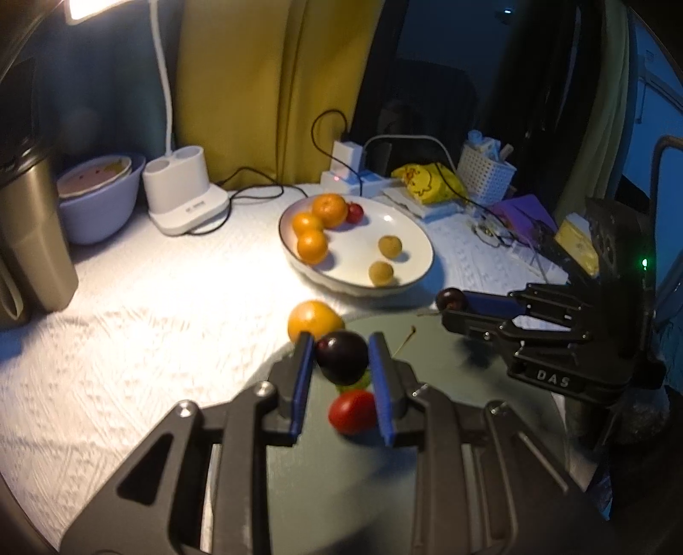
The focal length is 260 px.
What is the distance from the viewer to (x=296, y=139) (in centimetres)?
36.3

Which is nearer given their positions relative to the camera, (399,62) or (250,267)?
(250,267)

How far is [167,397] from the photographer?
14.4 centimetres

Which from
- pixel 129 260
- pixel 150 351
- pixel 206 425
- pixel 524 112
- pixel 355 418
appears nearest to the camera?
pixel 206 425

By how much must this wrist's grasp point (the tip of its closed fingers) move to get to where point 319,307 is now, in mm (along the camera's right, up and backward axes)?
(-14, 13, -52)

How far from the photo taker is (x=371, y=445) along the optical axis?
15.2cm

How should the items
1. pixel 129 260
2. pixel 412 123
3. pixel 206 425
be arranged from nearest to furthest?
1. pixel 206 425
2. pixel 129 260
3. pixel 412 123

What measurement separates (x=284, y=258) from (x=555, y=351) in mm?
260

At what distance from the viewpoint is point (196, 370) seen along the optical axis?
6.56 inches

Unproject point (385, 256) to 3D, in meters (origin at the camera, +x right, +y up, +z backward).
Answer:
(0.053, 0.023, -0.301)

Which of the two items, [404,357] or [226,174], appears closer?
[404,357]

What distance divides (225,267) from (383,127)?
43.8 cm

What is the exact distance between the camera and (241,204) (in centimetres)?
34.8

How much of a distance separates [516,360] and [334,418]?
0.115 meters

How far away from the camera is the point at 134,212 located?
0.284 meters

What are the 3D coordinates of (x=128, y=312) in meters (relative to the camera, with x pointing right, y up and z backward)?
(-0.195, -0.034, -0.181)

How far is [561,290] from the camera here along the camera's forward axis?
0.161 m

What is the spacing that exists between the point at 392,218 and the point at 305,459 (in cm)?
30.2

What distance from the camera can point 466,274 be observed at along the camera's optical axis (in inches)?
12.60

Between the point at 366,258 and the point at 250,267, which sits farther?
the point at 366,258

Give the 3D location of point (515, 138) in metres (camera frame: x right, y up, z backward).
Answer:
(0.727, 0.569, -0.793)

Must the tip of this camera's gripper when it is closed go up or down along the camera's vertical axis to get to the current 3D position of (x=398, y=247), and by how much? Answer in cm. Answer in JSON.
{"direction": "up", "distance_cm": 6.7}

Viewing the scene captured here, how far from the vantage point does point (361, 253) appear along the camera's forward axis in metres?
0.303

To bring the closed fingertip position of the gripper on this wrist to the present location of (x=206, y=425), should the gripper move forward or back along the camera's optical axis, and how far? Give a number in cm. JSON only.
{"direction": "back", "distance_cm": 6.5}

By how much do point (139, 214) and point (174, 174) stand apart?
3.53 inches

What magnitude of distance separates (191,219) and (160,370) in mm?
189

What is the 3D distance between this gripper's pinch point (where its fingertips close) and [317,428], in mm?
75
